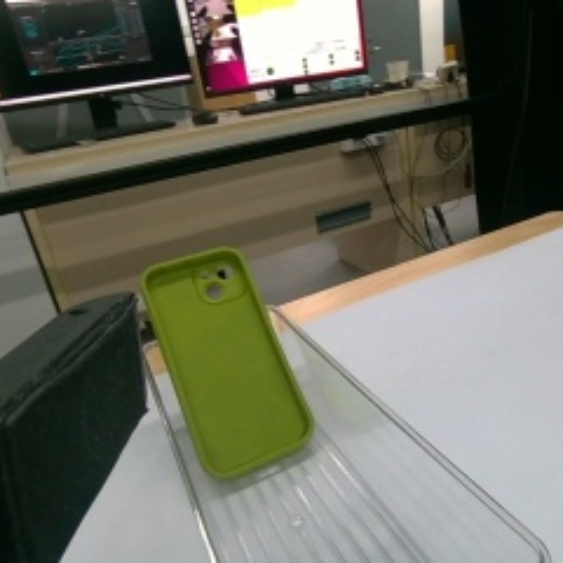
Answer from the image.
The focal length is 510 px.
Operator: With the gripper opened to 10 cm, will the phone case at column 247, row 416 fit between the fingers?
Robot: yes
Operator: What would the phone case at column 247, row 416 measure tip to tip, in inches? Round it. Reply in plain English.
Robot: Physically, the phone case at column 247, row 416 is about 6 in in length.
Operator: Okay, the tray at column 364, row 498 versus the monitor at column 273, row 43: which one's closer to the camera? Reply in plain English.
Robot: In the depth comparison of the tray at column 364, row 498 and the monitor at column 273, row 43, the closer one is the tray.
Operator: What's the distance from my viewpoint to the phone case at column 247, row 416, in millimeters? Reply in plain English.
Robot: The distance between the lens and the phone case at column 247, row 416 is 332 mm.
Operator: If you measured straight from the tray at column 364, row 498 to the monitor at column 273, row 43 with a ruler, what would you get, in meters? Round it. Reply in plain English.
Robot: In the real scene, the tray at column 364, row 498 and the monitor at column 273, row 43 are separated by 1.79 m, point to point.
